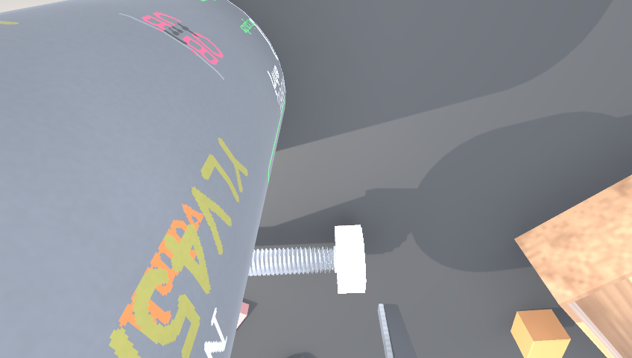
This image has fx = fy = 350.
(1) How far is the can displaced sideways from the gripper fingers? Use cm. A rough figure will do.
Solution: 1 cm to the left to line up with the can.
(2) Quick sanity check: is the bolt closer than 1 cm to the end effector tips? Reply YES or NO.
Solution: NO
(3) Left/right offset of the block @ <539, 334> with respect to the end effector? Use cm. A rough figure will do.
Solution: Approximately 13 cm to the right.
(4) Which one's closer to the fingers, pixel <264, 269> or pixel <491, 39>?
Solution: Pretty sure it's pixel <264, 269>.
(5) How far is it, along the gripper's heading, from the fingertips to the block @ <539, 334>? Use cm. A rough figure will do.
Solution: Roughly 2 cm.
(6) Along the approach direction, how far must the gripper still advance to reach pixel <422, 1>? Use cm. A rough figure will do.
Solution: Approximately 3 cm.
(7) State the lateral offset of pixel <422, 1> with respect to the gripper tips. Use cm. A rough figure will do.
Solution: I'd say 4 cm to the right.
